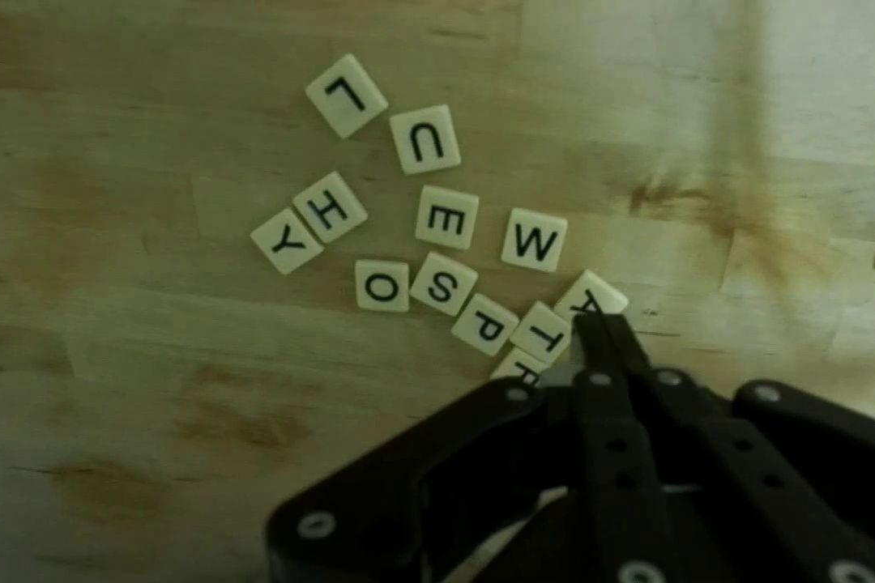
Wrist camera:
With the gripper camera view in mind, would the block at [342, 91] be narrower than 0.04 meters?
Yes.
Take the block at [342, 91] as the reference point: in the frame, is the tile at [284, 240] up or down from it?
Down.
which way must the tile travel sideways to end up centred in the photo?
Right.
